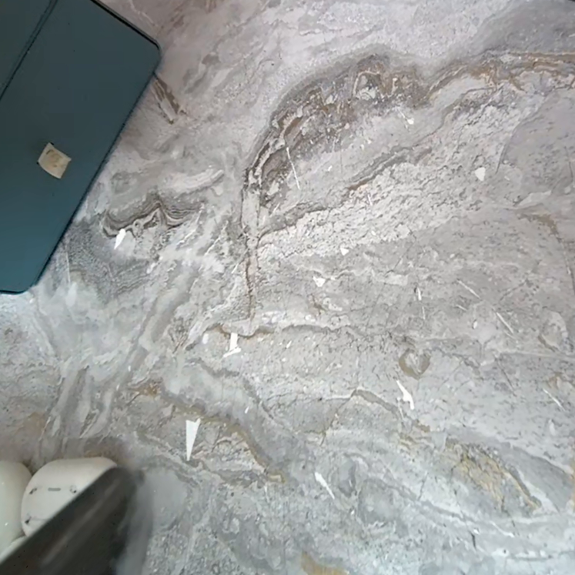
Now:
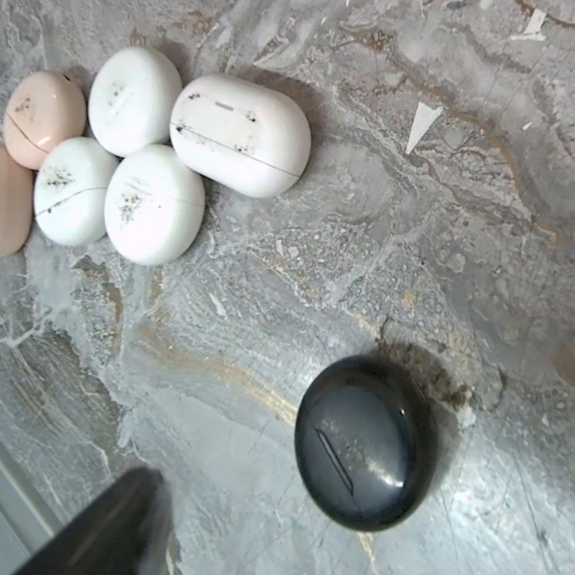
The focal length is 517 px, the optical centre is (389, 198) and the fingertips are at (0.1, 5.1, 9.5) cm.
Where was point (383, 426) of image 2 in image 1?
out of view
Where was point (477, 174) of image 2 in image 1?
[229, 455]
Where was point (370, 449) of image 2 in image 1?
out of view
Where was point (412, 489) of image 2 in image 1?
out of view
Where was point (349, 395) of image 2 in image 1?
out of view
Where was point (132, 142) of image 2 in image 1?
out of view
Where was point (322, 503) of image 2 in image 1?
out of view
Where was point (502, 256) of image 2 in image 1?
[257, 507]
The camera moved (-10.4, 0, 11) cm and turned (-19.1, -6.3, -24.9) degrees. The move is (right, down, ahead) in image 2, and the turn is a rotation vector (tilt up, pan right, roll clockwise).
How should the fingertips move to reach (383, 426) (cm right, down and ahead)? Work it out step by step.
Same point in image 1: out of view, so can't triangulate
Depth ≈ 15.9 cm
Right of the camera ≈ -0.2 cm
Down from the camera ≈ 6.5 cm
From the fingertips = (right, down, depth) - fingertips = (-0.2, 6.5, 15.9) - (0.1, 5.1, 9.5) = (-0.3, 1.4, 6.4) cm
Between the fingers? no
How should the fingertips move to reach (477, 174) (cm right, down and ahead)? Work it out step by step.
Same point in image 1: (229, 455)
Lens distortion: small
Corrected for the turn = (229, 455) rotated by (19.1, 6.3, 24.9) degrees = (250, 197)
Parallax in x = 250 - 477 = -227 px
Pixels from centre = 250 - 389 = -139 px
Depth = (focal length × move right - pixels from centre × move ahead) / parallax = (517 × (-10.4) - (-139) × 11) / (-227) = (-5376.8 - (-1529)) / (-227) = -3847.8 / (-227) = 17.0 cm
Right of the camera = (x - centre x) × depth / focal length = (477 - 389) × 17.0 / 517 = 2.9 cm
Down from the camera = (y - centre y) × depth / focal length = (174 - 198) × 17.0 / 517 = -0.8 cm
From the fingertips = (right, down, depth) - fingertips = (2.9, -0.8, 17.0) - (0.1, 5.1, 9.5) = (2.8, -5.9, 7.5) cm
Between the fingers? no
